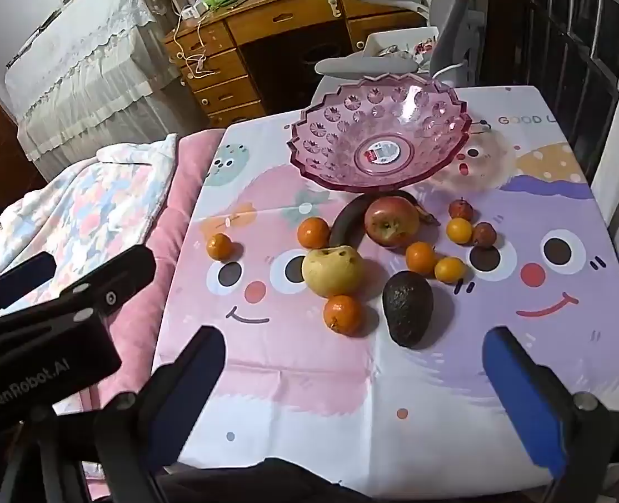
I'm wondering how far the pink bowl near 380,130 is from the point at 182,126. Reply in plain English.
The point at 182,126 and the pink bowl near 380,130 are 140.3 cm apart.
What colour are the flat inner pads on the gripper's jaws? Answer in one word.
Blue
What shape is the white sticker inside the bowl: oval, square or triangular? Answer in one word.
Oval
So how far is the table near 408,436 from the pear near 333,270? Reply in plain English.
The Euclidean distance from the table near 408,436 to the pear near 333,270 measures 20.4 cm.
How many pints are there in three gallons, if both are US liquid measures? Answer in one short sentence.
There are 24 US pints in three US gallons.
If I'm looking through this camera, how far away is the table near 408,436? Reply in plain English.
The range from the camera to the table near 408,436 is 31.5 cm.
How far is the pink bowl near 380,130 from me, looking through this camera? Reply in plain English.
The z-distance from the camera to the pink bowl near 380,130 is 55.2 cm.
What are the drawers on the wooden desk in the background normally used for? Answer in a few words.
Storing small items
